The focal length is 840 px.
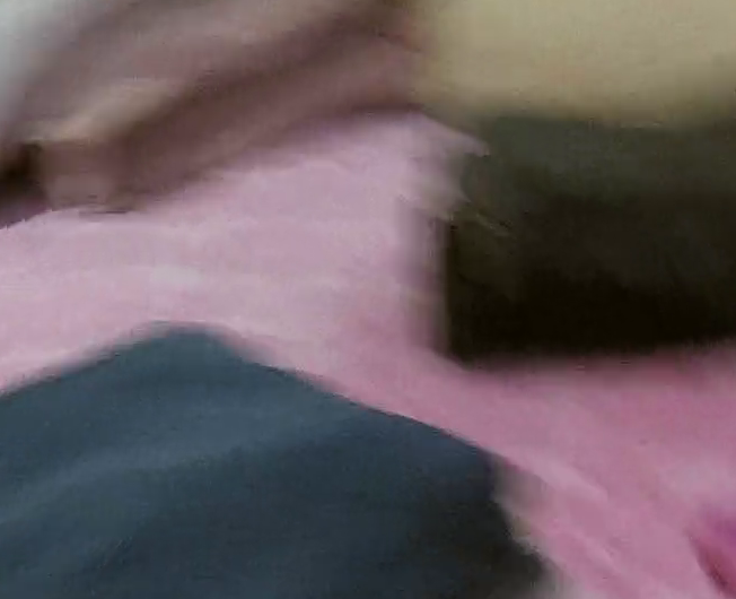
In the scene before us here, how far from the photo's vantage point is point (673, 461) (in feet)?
1.014

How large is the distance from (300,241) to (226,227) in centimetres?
7.9

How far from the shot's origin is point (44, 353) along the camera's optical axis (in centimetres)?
47.9

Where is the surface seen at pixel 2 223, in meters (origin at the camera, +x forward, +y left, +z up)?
(0.760, 0.351, 0.082)

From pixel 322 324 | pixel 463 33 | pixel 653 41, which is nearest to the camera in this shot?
pixel 322 324

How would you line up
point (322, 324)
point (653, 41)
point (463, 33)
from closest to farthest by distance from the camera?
1. point (322, 324)
2. point (653, 41)
3. point (463, 33)

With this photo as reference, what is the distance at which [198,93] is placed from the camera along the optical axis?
0.727 meters

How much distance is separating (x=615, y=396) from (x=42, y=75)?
58.5 centimetres

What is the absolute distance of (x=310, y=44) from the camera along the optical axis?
787 mm

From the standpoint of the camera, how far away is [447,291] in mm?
410

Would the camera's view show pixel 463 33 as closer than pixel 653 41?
No

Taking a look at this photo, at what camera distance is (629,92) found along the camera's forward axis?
74.2cm

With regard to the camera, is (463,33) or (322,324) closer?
(322,324)

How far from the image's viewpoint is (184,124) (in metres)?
0.730

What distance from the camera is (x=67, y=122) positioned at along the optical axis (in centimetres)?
70.8

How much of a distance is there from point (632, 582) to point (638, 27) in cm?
59.8

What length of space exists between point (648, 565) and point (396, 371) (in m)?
0.176

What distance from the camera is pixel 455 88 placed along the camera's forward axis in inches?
36.19

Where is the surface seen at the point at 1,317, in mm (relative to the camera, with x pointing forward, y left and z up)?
(552, 257, -9)

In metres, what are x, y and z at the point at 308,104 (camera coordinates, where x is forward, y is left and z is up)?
(0.804, 0.053, 0.191)

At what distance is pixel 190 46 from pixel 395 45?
8.98 inches

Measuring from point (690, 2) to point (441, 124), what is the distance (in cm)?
28.8
